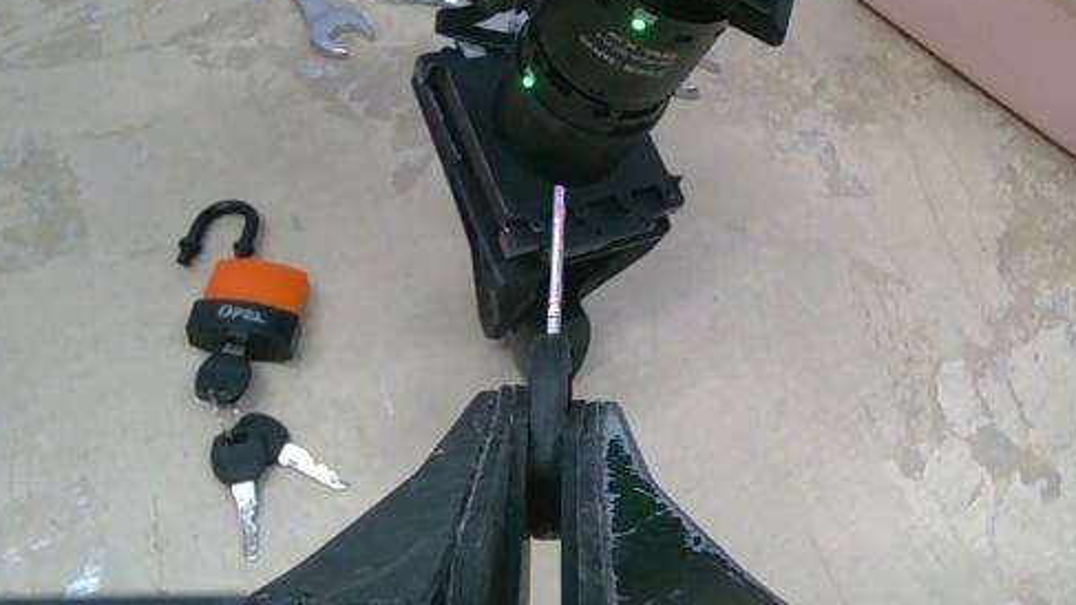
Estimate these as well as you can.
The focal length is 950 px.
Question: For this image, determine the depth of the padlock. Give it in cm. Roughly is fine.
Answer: 41 cm

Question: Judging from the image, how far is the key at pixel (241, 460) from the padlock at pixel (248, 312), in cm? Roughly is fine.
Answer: 6 cm

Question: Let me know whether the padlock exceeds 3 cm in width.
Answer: yes

